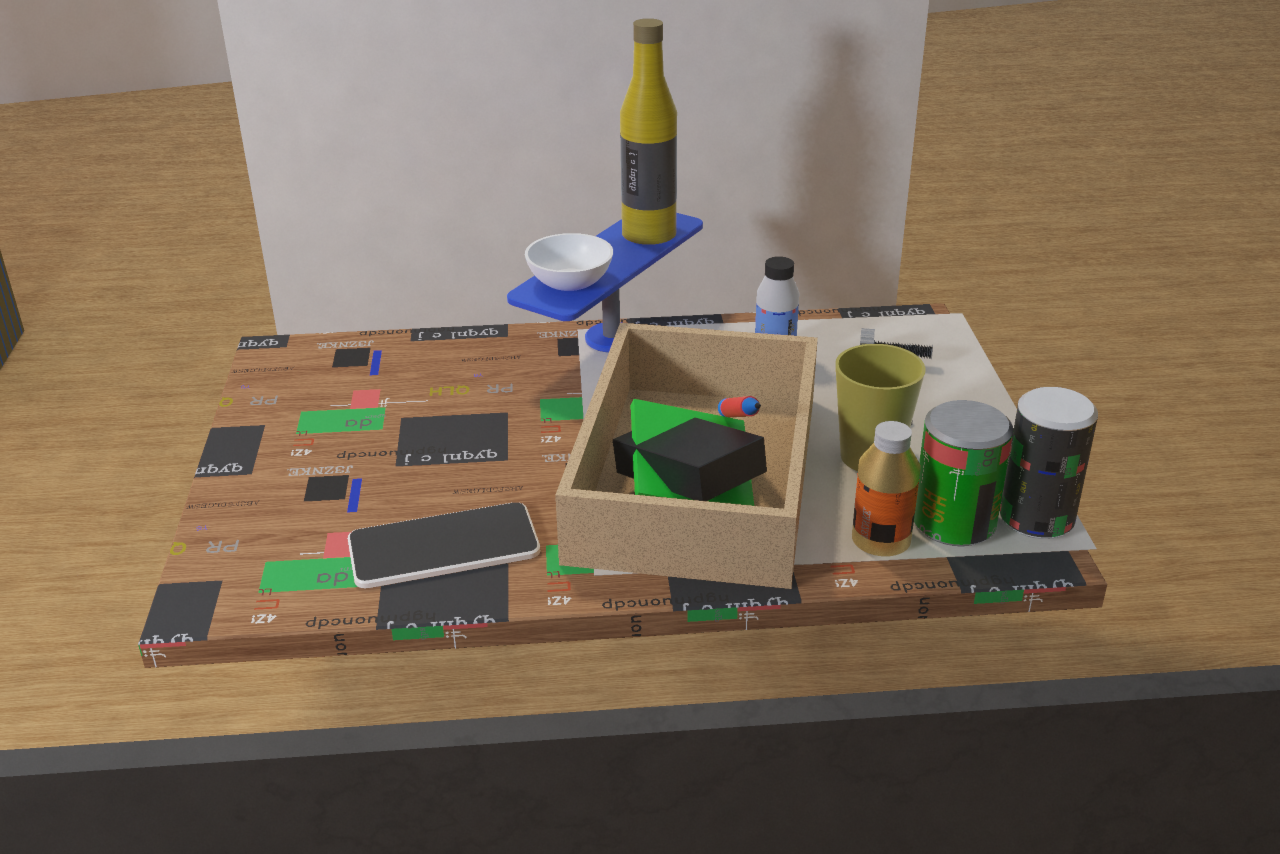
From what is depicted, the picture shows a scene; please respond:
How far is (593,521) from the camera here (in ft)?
3.690

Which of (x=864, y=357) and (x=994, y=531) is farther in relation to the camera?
(x=864, y=357)

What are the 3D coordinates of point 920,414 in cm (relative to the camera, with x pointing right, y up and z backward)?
(28.3, 1.3, -135.3)

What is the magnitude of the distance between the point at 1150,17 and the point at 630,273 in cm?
391.7

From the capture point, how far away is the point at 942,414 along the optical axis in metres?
1.150

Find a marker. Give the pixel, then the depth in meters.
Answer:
(739,407), 1.200 meters

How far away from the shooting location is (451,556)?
1.156 meters

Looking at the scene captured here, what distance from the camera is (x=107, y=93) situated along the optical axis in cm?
408.5

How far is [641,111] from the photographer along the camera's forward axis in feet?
4.508

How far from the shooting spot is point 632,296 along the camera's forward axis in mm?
1768

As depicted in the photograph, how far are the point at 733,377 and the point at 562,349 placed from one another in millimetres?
212

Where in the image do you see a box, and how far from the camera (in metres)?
(696,458), 1.155 metres

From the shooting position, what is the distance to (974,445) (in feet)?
3.653

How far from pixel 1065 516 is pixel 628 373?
1.496 feet

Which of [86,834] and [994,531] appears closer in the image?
[86,834]

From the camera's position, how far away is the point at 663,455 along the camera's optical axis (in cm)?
117.1

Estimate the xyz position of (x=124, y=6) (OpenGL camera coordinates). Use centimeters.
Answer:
(-152.6, 124.5, -396.9)

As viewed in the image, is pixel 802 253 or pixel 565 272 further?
pixel 802 253

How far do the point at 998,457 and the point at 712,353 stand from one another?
33.7 centimetres
